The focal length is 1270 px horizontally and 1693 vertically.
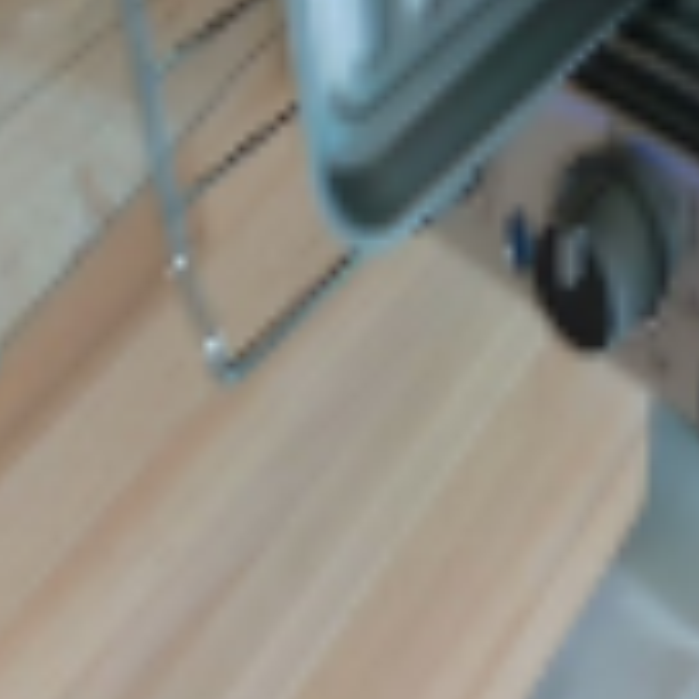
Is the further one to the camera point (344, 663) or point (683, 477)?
point (683, 477)

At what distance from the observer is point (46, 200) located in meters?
0.363

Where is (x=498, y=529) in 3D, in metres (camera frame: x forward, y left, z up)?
(0.647, -0.076, -0.069)

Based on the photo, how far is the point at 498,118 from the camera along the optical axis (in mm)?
316

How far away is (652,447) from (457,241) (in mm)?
476

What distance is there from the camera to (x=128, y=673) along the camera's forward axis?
17.84 inches

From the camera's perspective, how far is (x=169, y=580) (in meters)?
0.455

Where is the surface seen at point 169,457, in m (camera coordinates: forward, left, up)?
(0.436, 0.061, -0.027)

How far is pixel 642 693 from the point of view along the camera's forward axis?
0.768 m

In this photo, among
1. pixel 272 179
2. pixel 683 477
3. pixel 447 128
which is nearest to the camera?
pixel 447 128

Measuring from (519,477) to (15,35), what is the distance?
0.370m

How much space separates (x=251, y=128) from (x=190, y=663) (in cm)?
15.6

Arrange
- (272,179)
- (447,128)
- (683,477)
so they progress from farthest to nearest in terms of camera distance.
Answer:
(683,477), (272,179), (447,128)

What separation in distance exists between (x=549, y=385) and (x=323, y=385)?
0.190m

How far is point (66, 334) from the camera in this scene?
38.5 cm

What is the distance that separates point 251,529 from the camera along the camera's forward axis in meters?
0.483

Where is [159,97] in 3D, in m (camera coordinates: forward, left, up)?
(0.384, 0.056, 0.056)

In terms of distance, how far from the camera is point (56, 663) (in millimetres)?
423

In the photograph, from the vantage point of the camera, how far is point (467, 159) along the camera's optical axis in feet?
1.019

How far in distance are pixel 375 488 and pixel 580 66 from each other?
221 millimetres

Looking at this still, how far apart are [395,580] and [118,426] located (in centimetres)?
20.1

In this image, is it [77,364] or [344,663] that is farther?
[344,663]
